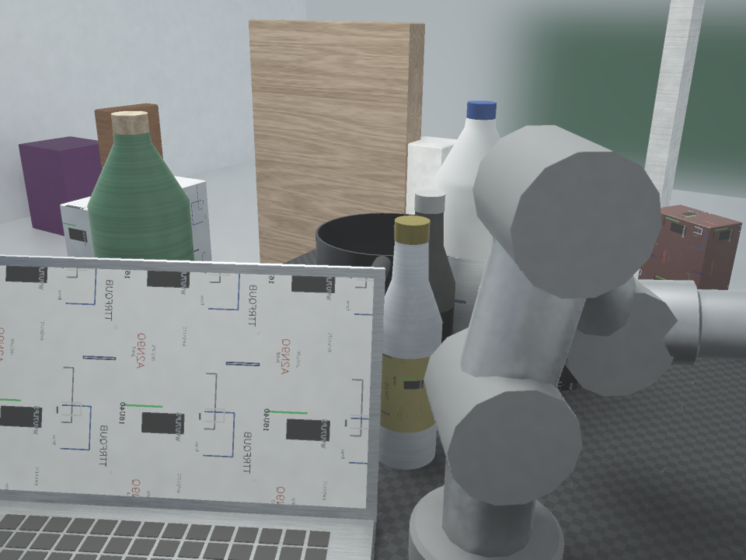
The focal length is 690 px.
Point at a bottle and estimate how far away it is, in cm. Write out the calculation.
Pixel: (409, 351)
Endpoints: (407, 469), (416, 216)
Apparent size = sqrt((416 - 407)^2 + (469 - 216)^2) = 253 px
True size: about 23.5 cm
Distance = focal length * true size / apparent size = 690 * 23.5 / 253 = 64.1 cm
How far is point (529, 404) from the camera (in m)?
0.427
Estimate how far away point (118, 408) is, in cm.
56.7
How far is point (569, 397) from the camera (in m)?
0.762
